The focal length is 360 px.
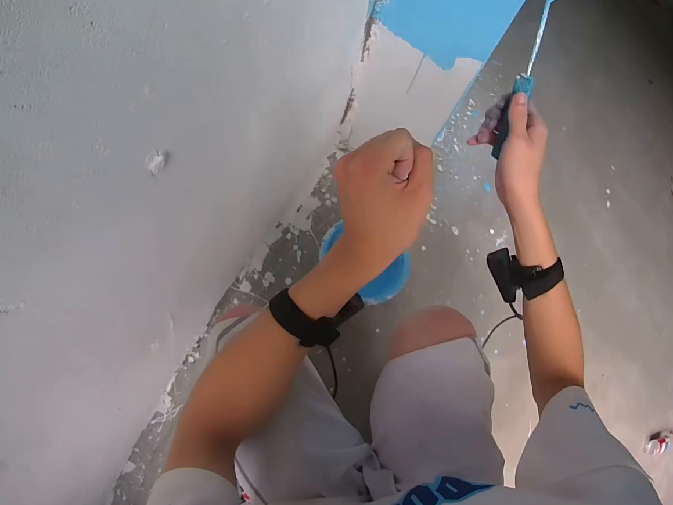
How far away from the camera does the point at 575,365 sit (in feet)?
1.161

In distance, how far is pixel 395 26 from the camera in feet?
1.646

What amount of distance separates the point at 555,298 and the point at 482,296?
49.4cm

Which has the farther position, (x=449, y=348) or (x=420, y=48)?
(x=420, y=48)

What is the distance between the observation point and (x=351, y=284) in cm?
30.0

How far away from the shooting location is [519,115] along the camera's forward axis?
1.088ft

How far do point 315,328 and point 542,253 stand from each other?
26.6 centimetres

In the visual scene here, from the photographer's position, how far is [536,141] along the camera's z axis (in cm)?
33.4

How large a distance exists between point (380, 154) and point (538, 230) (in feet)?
0.713

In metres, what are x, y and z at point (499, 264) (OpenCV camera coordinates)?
(0.206, 0.017, 0.421)

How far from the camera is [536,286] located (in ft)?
1.231

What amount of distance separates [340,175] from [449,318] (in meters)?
0.207

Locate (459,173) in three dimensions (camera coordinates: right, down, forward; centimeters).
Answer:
(34.0, -21.7, 92.9)

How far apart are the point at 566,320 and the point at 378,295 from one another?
0.377 m

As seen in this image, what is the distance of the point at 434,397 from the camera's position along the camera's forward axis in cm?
32.2

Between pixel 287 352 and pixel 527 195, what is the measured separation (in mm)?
294

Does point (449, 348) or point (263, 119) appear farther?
point (263, 119)

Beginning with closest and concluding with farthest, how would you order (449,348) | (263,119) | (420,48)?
(449,348) < (263,119) < (420,48)

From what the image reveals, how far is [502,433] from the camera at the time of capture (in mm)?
749

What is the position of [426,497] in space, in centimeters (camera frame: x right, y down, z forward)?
(8.2, 23.3, 27.0)

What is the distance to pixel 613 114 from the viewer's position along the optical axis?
120.0 centimetres

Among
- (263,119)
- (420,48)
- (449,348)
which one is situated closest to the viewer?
(449,348)
